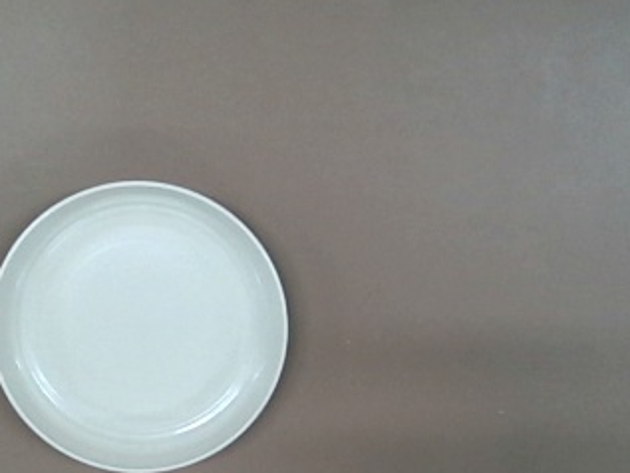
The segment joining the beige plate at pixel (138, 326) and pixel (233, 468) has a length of 12.6 cm.
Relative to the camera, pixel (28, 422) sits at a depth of 49.7 cm.
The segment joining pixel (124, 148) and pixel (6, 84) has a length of 8.6 cm.
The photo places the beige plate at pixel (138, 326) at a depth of 52.2 cm.
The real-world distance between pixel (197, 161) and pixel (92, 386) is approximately 17.2 cm.
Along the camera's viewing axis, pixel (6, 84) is 49.9 cm out.
